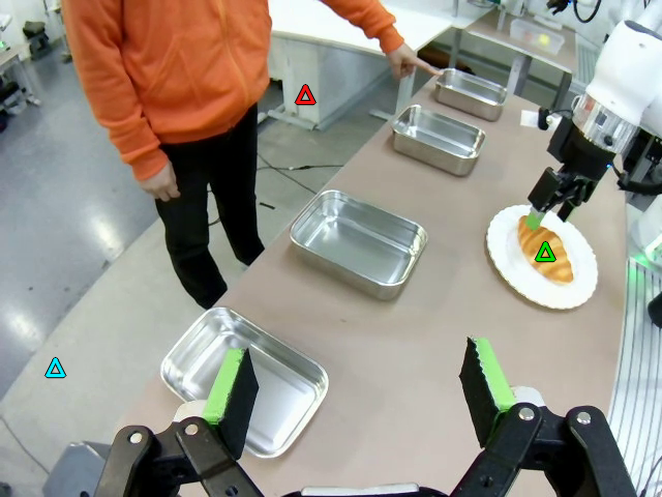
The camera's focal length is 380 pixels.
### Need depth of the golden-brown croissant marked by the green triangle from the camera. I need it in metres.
0.55 metres

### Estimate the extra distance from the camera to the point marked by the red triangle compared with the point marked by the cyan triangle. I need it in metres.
0.80 metres

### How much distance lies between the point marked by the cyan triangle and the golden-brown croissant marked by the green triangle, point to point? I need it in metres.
1.82 metres

